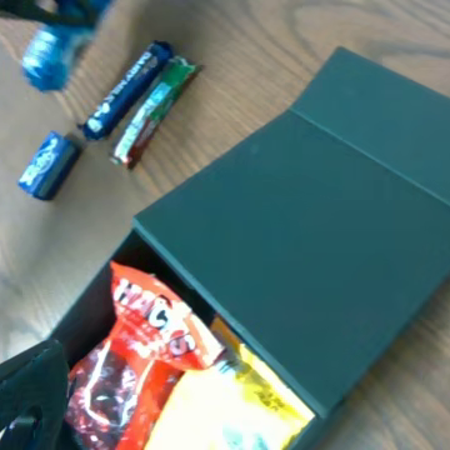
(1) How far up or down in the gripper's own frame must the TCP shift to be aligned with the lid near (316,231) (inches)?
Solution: In the gripper frame, the vertical correction needed to align with the lid near (316,231) is 2.6 in down.
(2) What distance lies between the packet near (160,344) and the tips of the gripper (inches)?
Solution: The packet near (160,344) sits 9.2 in from the gripper's fingertips.
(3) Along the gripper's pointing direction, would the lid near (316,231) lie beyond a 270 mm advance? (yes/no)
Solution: no
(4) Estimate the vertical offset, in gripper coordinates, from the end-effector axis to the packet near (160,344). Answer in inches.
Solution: In the gripper's frame, the vertical correction needed to align with the packet near (160,344) is 5.6 in down.
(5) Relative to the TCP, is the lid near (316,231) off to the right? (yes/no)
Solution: yes
